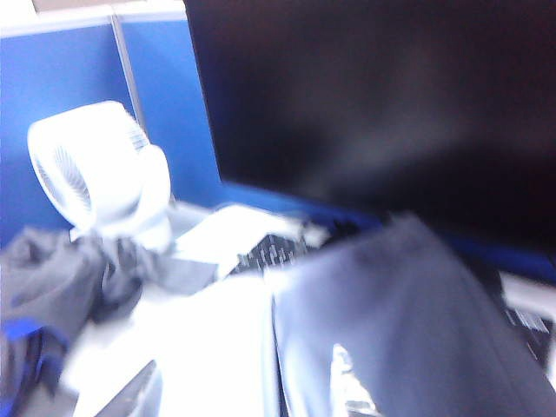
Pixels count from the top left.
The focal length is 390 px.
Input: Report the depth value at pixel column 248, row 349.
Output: 0.400 metres
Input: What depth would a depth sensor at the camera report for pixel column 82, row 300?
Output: 0.511 metres
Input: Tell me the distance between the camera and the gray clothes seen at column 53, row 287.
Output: 0.496 metres
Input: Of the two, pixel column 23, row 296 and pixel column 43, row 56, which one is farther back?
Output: pixel column 43, row 56
